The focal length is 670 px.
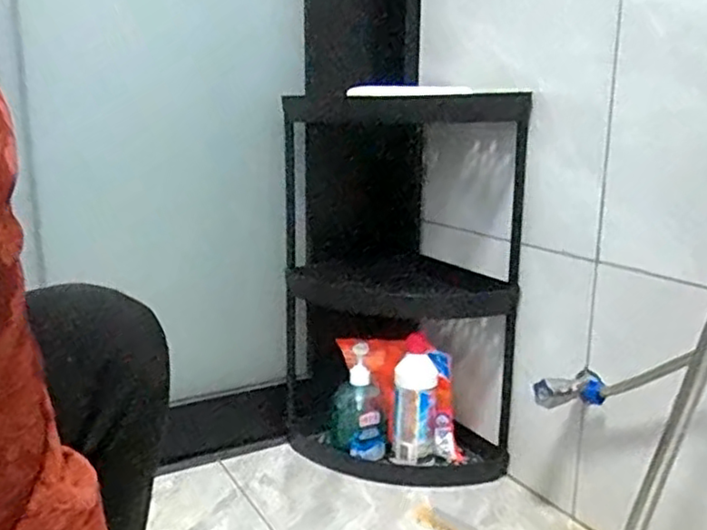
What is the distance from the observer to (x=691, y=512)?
767 millimetres

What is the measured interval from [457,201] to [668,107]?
363 millimetres

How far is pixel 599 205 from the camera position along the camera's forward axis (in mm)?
838

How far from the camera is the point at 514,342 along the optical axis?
0.979 meters

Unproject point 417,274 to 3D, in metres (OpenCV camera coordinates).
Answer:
(0.103, 0.016, 1.098)

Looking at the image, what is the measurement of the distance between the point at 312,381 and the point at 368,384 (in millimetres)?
128

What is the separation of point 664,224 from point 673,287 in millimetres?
70

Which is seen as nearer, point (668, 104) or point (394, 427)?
point (668, 104)

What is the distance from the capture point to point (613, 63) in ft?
2.611

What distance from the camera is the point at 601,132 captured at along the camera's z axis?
2.720 ft

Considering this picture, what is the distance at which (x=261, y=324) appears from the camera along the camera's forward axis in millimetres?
1068

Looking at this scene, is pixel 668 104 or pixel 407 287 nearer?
pixel 668 104

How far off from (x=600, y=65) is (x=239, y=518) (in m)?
0.743

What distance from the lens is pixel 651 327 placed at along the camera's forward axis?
790 millimetres

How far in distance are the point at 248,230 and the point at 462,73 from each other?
0.412 metres

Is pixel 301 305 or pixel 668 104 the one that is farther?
pixel 301 305

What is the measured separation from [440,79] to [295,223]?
0.331 meters

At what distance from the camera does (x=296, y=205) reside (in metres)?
1.020

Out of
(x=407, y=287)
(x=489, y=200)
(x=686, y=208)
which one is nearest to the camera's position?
(x=686, y=208)

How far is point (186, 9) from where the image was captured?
3.276 ft

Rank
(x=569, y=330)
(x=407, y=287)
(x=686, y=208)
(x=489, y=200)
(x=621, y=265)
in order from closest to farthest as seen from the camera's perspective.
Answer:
(x=686, y=208)
(x=621, y=265)
(x=569, y=330)
(x=489, y=200)
(x=407, y=287)

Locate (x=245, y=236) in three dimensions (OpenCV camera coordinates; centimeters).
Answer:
(-17.1, -4.5, 104.9)

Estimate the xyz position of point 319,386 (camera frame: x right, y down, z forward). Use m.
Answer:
(-0.057, 0.200, 1.104)
